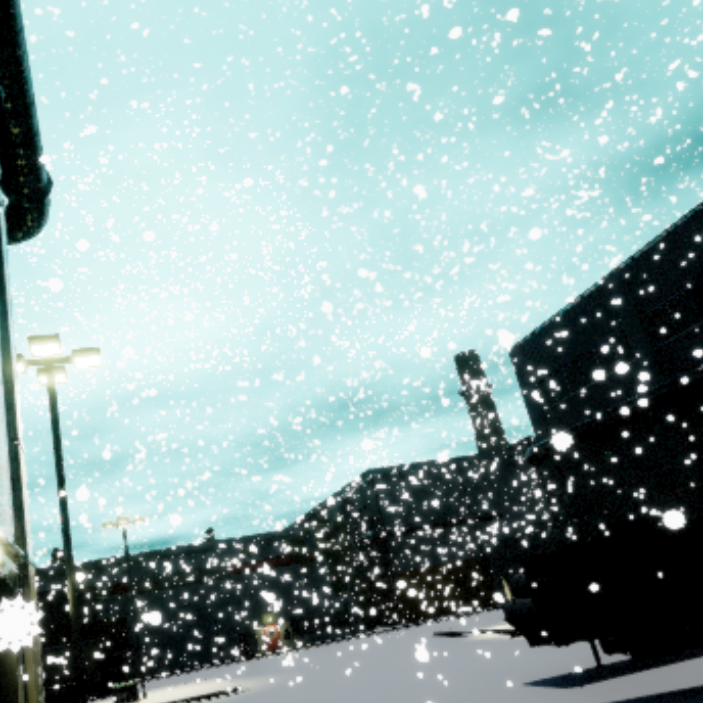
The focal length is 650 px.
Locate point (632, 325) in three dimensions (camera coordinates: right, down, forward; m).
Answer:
(12.01, -0.83, 31.34)

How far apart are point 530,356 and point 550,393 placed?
2.41m

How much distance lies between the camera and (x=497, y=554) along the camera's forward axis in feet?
137

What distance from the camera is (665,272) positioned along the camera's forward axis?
30.0 meters

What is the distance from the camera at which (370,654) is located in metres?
38.8

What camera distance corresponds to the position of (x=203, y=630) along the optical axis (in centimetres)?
5651

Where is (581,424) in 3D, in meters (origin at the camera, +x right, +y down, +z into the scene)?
(10.68, 3.74, 33.16)

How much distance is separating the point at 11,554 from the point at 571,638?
15442 millimetres

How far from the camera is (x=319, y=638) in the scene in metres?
59.5

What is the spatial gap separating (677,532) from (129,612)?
170 ft

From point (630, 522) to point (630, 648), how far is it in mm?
19704

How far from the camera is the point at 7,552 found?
10244mm

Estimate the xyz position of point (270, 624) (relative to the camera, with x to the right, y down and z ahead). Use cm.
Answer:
(-769, 2585, 5856)

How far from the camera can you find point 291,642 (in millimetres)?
58459

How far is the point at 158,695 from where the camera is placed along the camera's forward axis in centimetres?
3318

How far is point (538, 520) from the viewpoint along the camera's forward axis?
73.0 meters
